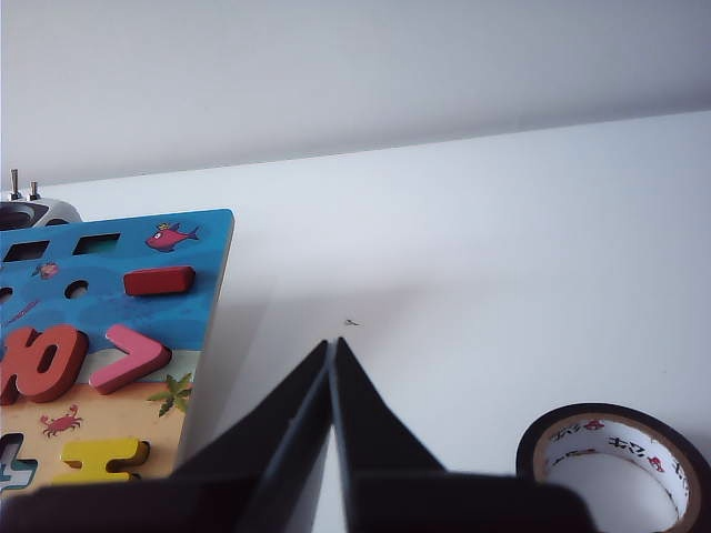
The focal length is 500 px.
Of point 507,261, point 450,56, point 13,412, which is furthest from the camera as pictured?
point 450,56

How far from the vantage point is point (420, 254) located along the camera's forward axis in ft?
1.101

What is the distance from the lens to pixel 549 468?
0.187 m

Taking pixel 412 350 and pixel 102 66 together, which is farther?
pixel 102 66

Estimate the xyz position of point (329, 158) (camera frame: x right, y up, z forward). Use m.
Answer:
(-0.034, 0.110, 0.521)

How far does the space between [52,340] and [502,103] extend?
0.435 metres

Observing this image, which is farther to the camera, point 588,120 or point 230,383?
point 588,120

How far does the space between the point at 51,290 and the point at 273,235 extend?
159 millimetres

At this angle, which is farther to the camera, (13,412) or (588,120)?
(588,120)

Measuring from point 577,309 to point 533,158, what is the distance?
0.698ft

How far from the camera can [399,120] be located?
1.704 feet

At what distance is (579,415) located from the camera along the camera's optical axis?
18.2cm

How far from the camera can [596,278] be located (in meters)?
0.288

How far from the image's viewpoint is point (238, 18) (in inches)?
18.79

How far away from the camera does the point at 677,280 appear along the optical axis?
0.910ft

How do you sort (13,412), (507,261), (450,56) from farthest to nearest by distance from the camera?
(450,56), (507,261), (13,412)

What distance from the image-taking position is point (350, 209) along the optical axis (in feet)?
1.346

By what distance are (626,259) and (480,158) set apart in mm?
192

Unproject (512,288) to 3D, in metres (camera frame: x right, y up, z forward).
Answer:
(0.087, -0.013, 0.292)

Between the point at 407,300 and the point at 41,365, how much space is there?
186 mm

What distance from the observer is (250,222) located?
1.365 ft

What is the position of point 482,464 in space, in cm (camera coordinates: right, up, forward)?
(4.8, -7.9, 20.0)

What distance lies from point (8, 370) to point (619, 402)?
0.893 feet
